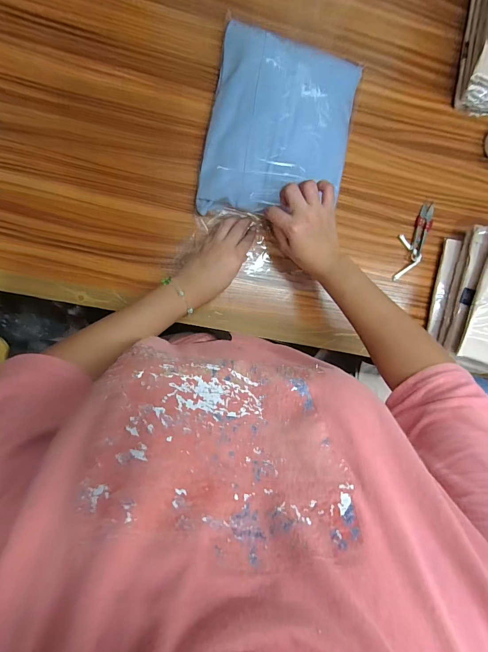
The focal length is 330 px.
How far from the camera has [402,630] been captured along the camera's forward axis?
0.457ft

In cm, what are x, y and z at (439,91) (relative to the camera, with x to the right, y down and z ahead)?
(31.6, -37.8, 53.3)

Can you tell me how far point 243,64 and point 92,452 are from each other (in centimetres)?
51.7

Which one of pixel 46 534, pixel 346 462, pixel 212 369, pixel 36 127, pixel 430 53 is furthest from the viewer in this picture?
pixel 430 53

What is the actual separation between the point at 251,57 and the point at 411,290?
0.422 meters

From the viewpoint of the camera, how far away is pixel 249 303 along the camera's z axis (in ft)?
1.685

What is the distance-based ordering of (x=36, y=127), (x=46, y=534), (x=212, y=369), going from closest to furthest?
(x=46, y=534) → (x=212, y=369) → (x=36, y=127)

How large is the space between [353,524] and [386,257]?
18.01 inches

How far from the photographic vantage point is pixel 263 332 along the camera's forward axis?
0.517 m

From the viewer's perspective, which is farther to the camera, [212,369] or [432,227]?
[432,227]

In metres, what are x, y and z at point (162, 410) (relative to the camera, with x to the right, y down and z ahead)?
(-0.051, 0.053, 0.205)

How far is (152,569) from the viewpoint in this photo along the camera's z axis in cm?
14.3

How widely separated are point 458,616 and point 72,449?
0.205 m

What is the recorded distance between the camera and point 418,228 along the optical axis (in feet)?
1.783

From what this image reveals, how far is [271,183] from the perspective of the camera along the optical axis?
18.72 inches

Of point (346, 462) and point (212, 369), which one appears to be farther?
point (212, 369)

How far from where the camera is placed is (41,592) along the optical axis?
134mm

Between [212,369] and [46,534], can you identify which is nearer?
[46,534]

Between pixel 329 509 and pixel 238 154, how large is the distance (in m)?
0.448

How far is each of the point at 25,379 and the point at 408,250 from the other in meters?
0.555

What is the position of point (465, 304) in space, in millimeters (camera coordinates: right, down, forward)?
(334, -32, 499)

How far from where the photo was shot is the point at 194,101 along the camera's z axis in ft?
1.589

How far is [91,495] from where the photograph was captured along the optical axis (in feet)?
0.531
